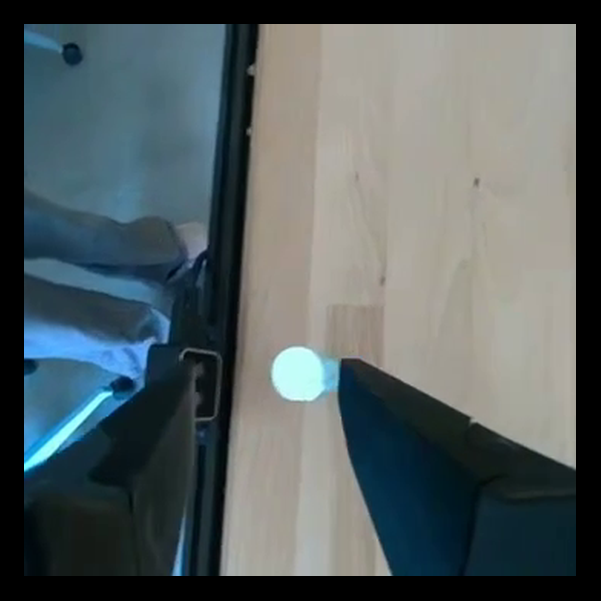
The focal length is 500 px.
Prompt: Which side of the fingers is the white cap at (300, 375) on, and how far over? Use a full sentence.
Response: The arm's lateral step to align the jaws with the white cap at (300, 375) is 0.026 metres right.

